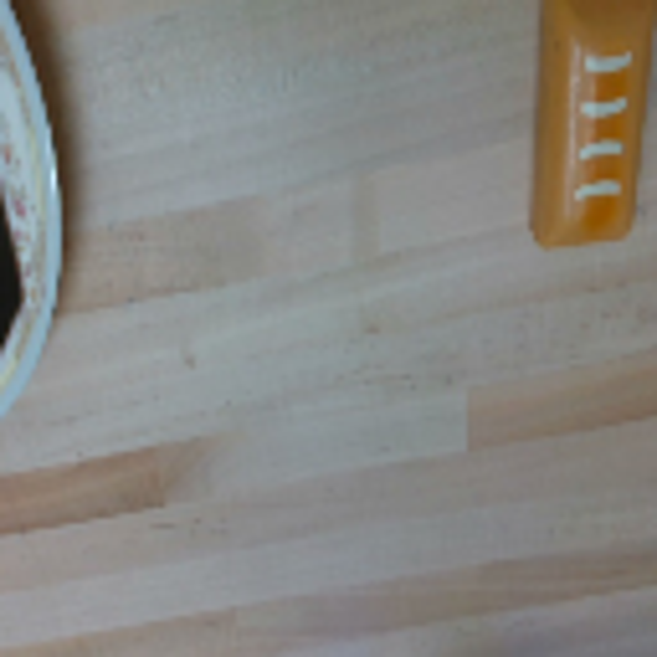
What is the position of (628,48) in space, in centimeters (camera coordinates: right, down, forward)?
(13.3, -9.3, 28.4)

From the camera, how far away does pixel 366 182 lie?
1.048ft

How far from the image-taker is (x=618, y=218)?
0.309 meters

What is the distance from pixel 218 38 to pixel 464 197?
133 mm

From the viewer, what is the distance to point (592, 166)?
30.0cm

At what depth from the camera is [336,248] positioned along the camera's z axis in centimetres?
33.2

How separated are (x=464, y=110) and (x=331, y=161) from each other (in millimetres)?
67

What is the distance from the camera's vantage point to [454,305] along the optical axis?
0.344 m

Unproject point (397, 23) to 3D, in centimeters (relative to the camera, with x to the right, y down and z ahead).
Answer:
(3.1, -10.5, 29.4)

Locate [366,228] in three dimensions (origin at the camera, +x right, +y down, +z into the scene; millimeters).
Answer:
(19, -38, 328)

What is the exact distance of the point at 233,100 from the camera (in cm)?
30.4

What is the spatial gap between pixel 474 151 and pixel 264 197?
10.6 centimetres

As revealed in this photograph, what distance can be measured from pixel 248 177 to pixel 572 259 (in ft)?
0.566

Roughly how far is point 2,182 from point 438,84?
0.211 metres

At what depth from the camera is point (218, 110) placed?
0.306 metres

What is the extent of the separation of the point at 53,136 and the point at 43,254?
43mm

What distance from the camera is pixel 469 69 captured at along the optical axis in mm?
302

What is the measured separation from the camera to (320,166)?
0.316 m
